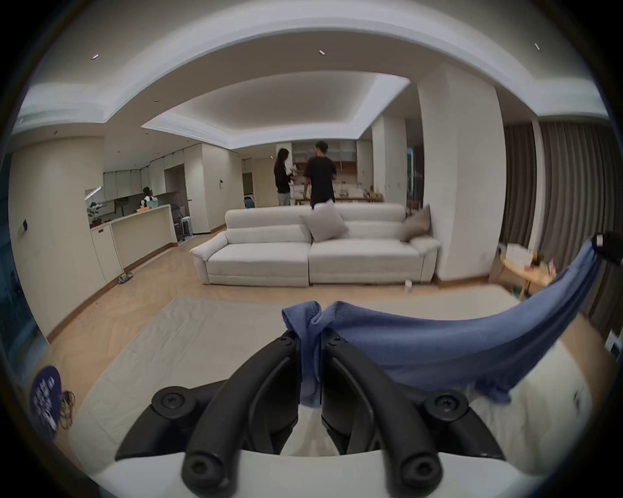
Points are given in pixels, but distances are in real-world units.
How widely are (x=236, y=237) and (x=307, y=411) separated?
2206 millimetres

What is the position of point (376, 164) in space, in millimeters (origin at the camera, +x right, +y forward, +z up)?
(1389, 3548, 1835)

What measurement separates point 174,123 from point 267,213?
2.835m

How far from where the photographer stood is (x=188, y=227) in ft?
13.929

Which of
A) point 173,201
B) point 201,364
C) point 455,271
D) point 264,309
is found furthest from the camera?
point 173,201

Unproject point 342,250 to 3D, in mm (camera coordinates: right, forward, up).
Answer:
(306, 1819, -2)

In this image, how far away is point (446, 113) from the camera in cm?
108.3

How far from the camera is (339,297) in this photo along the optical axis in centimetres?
163.1

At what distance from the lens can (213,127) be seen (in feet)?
11.144

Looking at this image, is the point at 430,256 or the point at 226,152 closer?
the point at 430,256

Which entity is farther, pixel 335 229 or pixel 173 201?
pixel 173 201

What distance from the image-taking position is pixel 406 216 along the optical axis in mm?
2108

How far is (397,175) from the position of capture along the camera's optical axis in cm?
308.9

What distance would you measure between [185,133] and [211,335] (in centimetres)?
411.2

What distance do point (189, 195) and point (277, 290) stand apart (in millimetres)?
4066

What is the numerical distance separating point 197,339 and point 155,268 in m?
2.853

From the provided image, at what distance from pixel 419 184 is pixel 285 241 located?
15.657 feet

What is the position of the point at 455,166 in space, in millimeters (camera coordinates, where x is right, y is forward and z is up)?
(1264, 1183, 734)

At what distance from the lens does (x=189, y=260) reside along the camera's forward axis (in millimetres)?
2704

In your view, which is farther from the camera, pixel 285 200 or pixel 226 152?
pixel 226 152

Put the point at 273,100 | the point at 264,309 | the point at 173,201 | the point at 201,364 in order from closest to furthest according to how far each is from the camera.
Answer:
1. the point at 201,364
2. the point at 264,309
3. the point at 273,100
4. the point at 173,201

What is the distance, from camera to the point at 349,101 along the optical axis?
2.700m

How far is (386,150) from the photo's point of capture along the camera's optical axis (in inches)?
115.90
